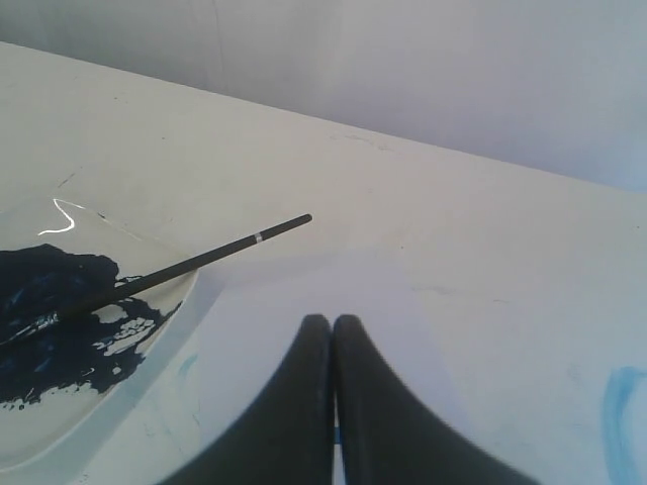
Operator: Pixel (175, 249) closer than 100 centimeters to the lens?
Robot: Yes
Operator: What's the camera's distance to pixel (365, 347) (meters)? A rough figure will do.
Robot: 0.11
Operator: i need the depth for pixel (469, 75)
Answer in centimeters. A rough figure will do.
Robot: 70
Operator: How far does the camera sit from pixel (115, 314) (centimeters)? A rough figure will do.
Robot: 47
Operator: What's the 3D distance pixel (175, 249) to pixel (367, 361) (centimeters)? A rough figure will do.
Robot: 48
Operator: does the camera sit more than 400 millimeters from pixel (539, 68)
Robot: Yes
